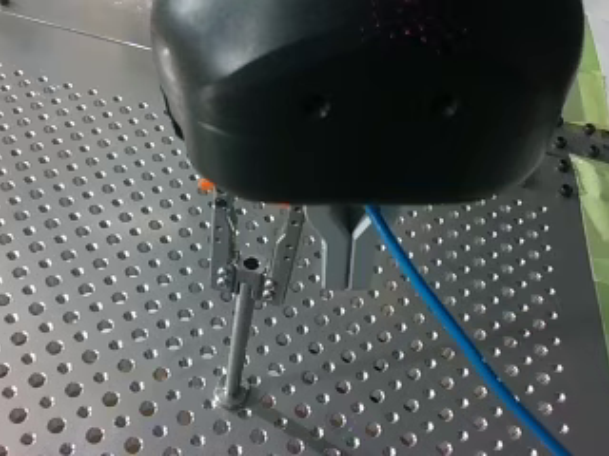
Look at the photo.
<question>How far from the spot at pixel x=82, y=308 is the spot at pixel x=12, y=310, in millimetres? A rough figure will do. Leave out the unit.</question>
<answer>37</answer>
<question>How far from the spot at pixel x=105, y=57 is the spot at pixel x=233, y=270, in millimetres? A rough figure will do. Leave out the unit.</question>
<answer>331</answer>
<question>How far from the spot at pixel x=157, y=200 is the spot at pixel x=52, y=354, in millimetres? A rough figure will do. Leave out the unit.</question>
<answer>125</answer>
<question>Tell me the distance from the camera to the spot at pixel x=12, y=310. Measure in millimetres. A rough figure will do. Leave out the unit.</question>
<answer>326</answer>
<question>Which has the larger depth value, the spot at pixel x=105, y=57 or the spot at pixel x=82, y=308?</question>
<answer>spot at pixel x=105, y=57</answer>
